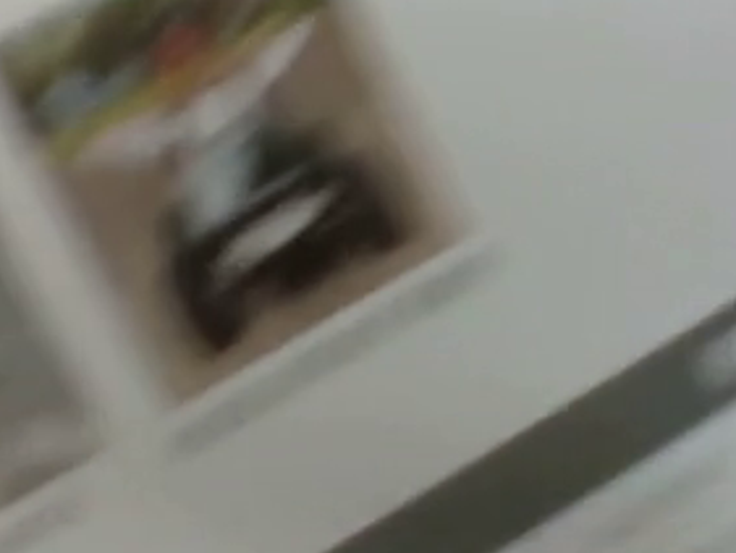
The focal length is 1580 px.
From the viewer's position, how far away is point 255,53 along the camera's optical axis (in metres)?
0.13

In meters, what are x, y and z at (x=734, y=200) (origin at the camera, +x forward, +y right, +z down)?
(0.136, 0.031, -0.007)

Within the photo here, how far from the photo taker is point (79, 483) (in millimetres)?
125

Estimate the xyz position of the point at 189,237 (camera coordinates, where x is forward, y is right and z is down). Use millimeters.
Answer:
(128, -14, -3)

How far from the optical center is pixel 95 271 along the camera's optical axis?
0.13 m

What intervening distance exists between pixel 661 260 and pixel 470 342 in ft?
0.06

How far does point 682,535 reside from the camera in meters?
0.13

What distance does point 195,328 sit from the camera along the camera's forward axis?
0.418 feet

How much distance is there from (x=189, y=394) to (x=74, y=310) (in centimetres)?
1.1

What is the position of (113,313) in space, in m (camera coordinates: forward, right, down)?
(0.127, -0.020, 0.003)

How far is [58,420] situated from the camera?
125 millimetres

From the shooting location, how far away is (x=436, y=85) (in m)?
0.13

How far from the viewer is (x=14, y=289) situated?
0.12m

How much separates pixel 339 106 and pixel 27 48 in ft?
0.08

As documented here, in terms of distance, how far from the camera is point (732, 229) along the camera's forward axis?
136 mm

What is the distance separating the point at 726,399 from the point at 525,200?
0.081ft

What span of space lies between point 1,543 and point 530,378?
4.5cm
